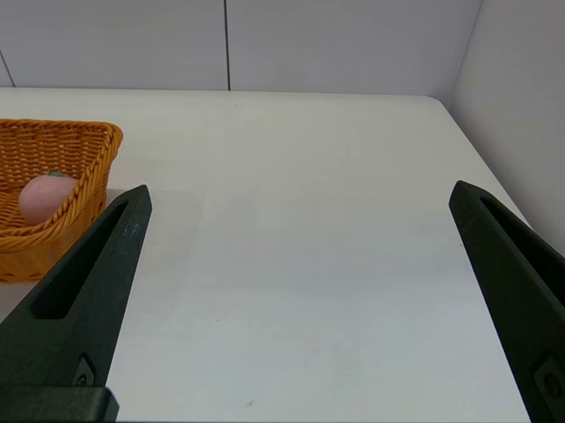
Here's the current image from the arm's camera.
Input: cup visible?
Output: No.
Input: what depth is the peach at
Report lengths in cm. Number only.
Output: 35.0
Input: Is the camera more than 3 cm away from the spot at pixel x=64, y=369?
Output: Yes.
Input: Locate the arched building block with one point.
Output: Not in view.
